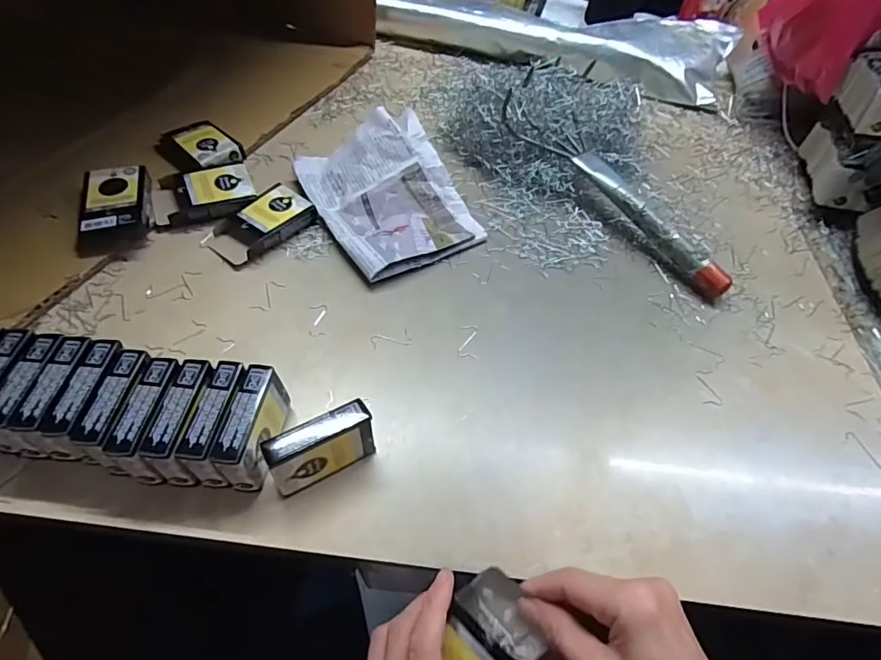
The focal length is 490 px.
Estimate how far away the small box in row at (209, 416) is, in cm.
34.8
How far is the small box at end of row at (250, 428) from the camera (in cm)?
35.1
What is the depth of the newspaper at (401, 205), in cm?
51.4
